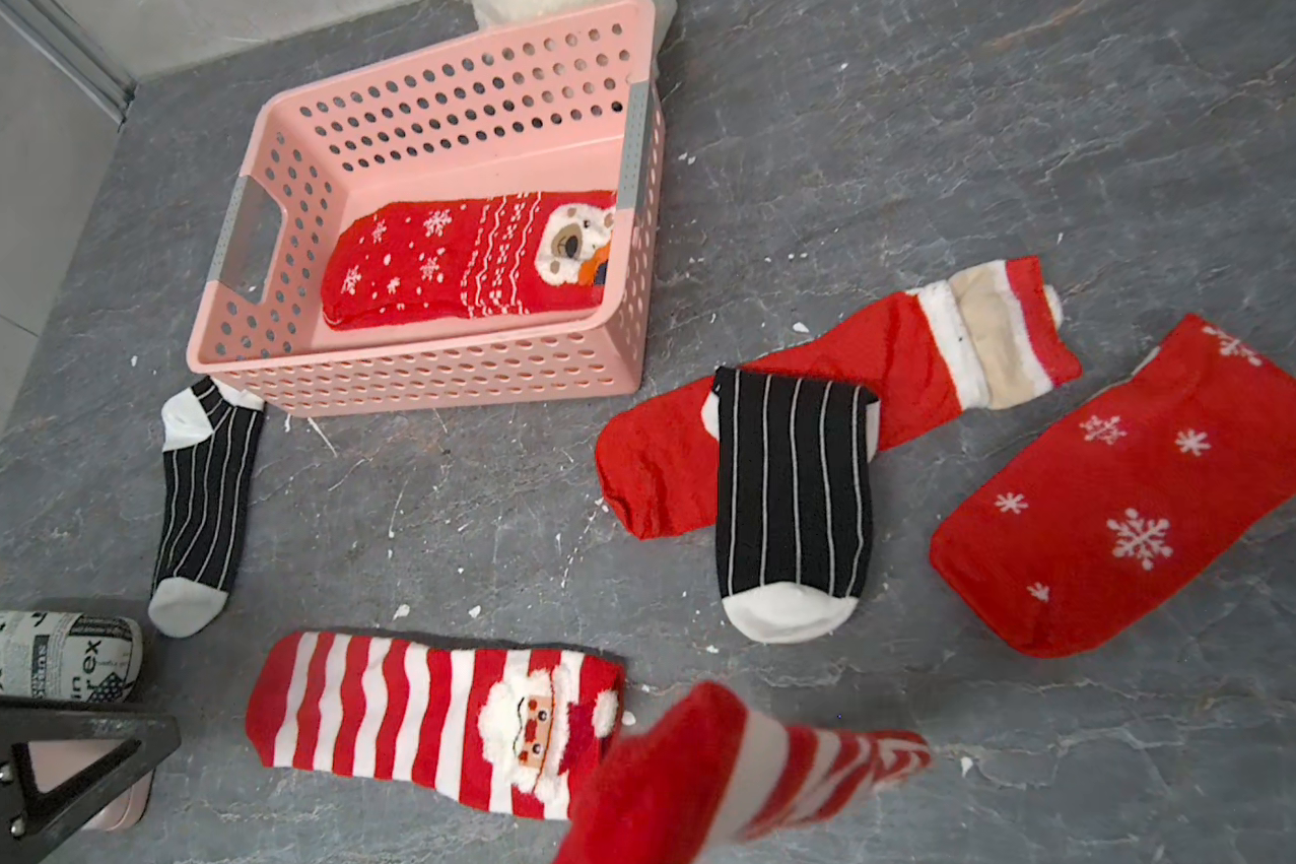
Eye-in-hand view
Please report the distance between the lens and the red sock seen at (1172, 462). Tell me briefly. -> Approximately 11.4 inches.
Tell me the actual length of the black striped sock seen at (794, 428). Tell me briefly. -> It measures roughly 4.9 inches.
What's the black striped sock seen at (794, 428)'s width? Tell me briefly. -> I'd estimate 3.0 inches.
